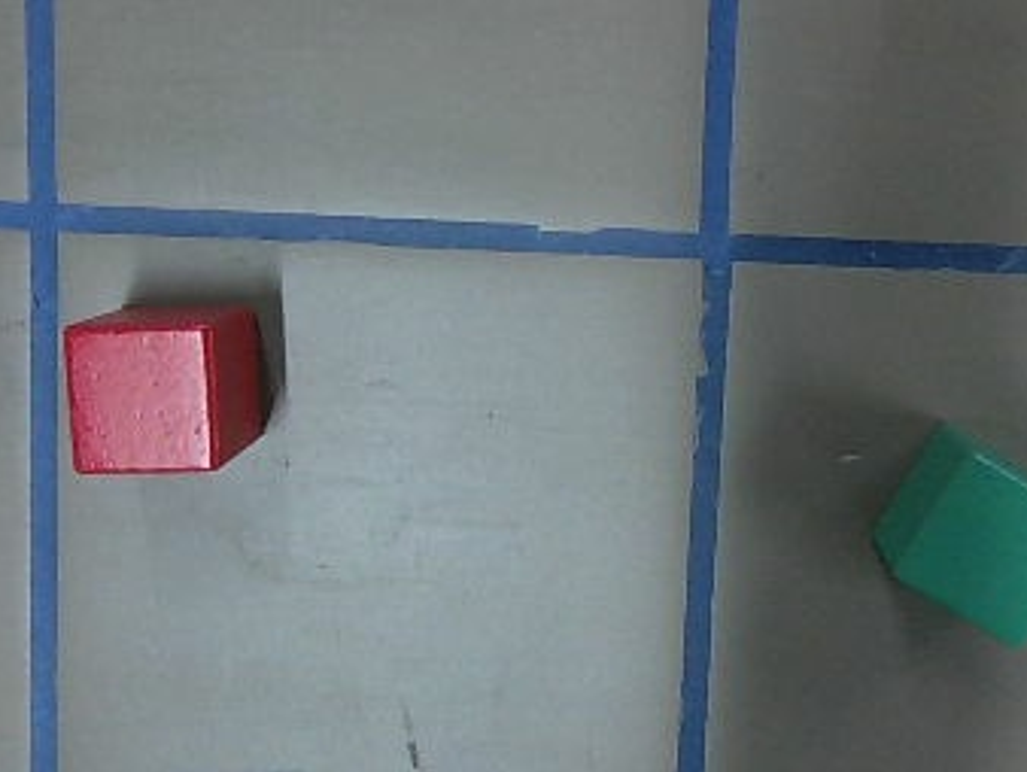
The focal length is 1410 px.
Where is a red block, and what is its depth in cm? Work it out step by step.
Pixel: (165, 381)
Edges: (68, 390), (262, 390)
Span in pixels = 262 - 68 = 194 px
Real span ≈ 6.6 cm
Depth = focal length · real span / span in pixels = 1410 · 6.6 / 194 = 48.0 cm
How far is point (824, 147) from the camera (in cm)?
48.9
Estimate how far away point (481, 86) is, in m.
0.49
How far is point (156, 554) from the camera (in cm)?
51.2
